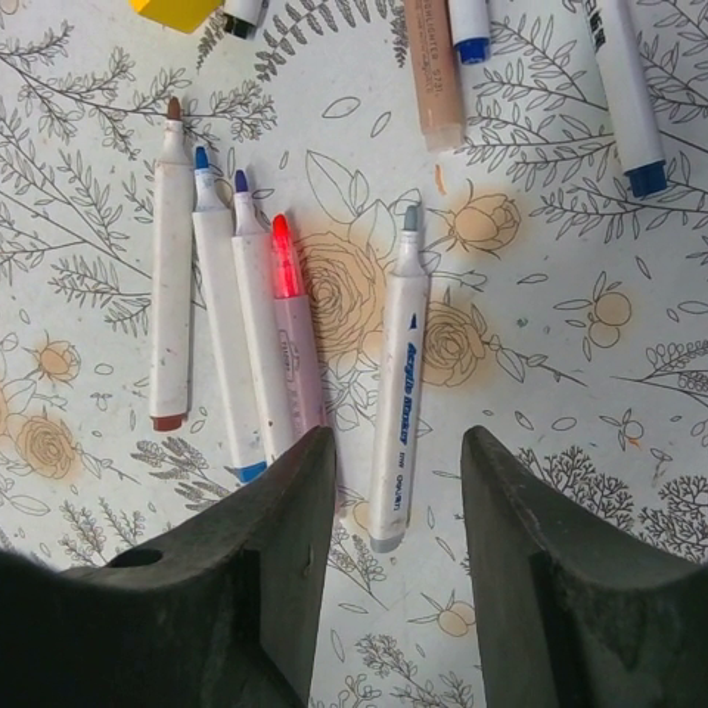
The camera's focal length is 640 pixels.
If the gripper were to line up with the pink highlighter, would it shift left or right? left
Sideways adjustment for the blue cap at (474, 47)? Roughly is fine. right 21 millimeters
how far till the fingertips are even with the blue cap at (474, 47)
Roughly is fine. about 93 millimeters
Forward distance along the tool axis, fingertips to the pink highlighter? Roughly is fine. about 56 millimeters
